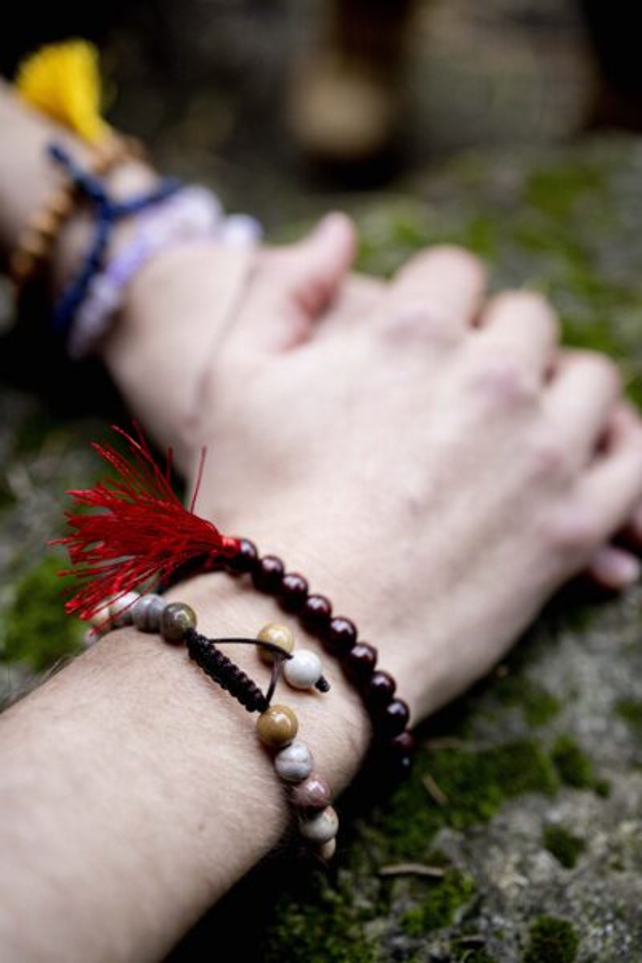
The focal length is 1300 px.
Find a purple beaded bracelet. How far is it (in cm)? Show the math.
Position in the image: (333, 644)
Edge pixels: (239, 541), (413, 747)
Apparent span = √((413 − 239)² + (747 − 541)²) = 270 px
Physical span ≈ 6.5 cm
Depth = focal length × physical span ÷ apparent span = 1300 × 6.5 ÷ 270 = 31.3 cm
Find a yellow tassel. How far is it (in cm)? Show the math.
Position in the image: (65, 87)
Edge pixels: (39, 50), (101, 137)
Apparent span = √((101 − 39)² + (137 − 50)²) = 107 px
Physical span ≈ 3.8 cm
Depth = focal length × physical span ÷ apparent span = 1300 × 3.8 ÷ 107 = 46.2 cm
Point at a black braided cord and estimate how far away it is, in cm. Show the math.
Position in the image: (225, 671)
Edge pixels: (185, 633), (264, 710)
Apparent span = √((264 − 185)² + (710 − 633)²) = 110 px
Physical span ≈ 2.5 cm
Depth = focal length × physical span ÷ apparent span = 1300 × 2.5 ÷ 110 = 29.5 cm
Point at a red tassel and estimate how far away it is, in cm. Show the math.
Position in the image: (134, 528)
Edge pixels: (66, 610), (204, 450)
Apparent span = √((204 − 66)² + (610 − 450)²) = 211 px
Physical span ≈ 4.9 cm
Depth = focal length × physical span ÷ apparent span = 1300 × 4.9 ÷ 211 = 30.2 cm
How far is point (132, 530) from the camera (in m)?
0.302
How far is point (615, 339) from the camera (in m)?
0.462
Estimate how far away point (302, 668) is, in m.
0.299
